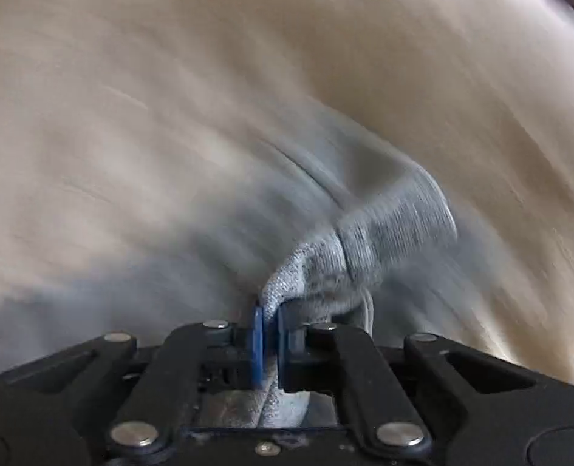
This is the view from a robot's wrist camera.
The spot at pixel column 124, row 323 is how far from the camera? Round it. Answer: around 21 centimetres
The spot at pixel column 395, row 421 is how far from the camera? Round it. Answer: around 6 centimetres
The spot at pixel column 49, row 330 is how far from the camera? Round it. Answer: around 22 centimetres
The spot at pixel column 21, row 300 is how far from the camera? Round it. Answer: around 23 centimetres
